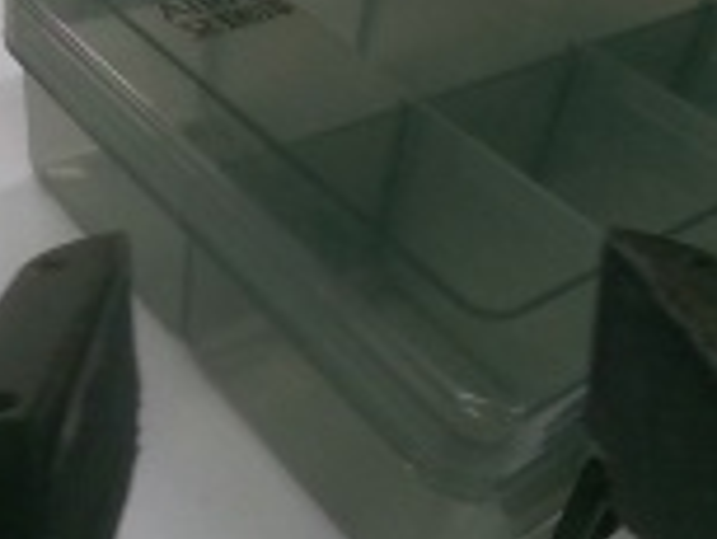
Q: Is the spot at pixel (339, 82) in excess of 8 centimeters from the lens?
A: yes
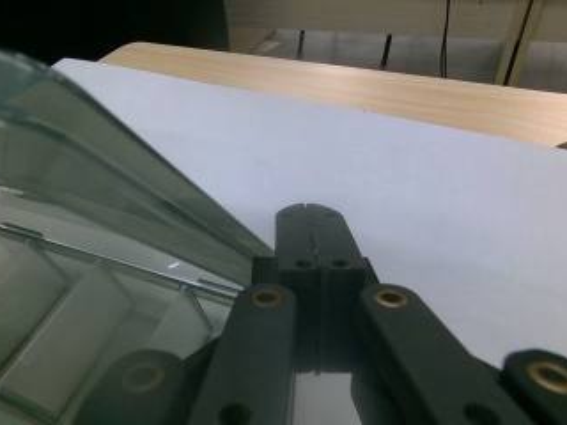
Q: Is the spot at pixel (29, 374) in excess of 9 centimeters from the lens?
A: yes
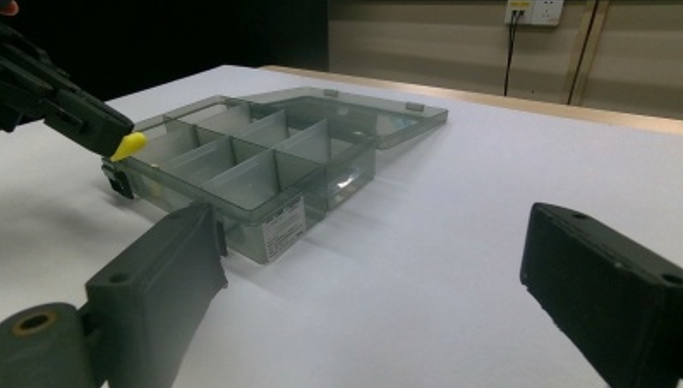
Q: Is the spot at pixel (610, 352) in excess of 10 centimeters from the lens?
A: no
